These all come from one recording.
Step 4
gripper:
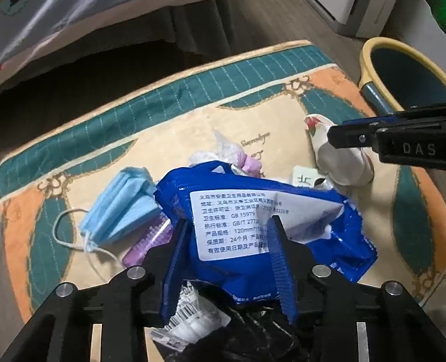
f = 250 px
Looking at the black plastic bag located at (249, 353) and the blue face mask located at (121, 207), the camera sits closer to the black plastic bag.
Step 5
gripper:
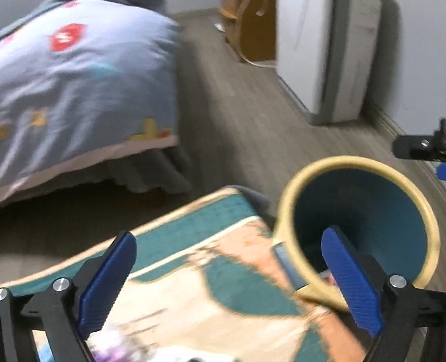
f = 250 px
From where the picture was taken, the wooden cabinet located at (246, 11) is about 1047 mm away.
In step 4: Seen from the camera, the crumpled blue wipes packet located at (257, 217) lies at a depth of 123 mm.
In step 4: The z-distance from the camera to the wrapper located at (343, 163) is 195 mm.
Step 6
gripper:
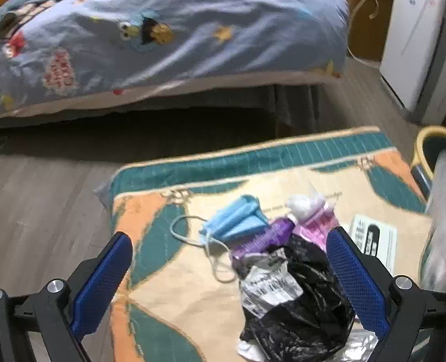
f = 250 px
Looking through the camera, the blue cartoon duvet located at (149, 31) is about 508 mm away.
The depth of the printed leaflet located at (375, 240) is 274 mm.
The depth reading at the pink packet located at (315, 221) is 283 mm.
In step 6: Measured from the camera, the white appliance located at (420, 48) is 622 mm away.
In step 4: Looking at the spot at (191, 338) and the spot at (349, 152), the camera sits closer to the spot at (191, 338).
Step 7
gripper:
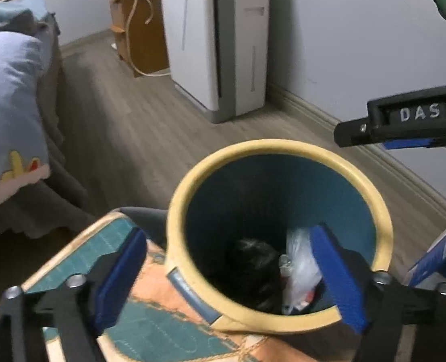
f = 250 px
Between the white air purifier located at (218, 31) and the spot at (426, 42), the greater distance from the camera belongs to the white air purifier located at (218, 31).
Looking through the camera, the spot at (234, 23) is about 629 mm away.
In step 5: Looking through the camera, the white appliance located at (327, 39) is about 621 mm away.
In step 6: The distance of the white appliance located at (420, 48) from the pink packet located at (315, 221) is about 915 mm.
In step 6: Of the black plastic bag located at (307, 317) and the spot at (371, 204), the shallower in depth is the black plastic bag located at (307, 317).
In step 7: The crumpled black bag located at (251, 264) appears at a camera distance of 397 mm.
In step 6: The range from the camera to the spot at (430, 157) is 430 mm.
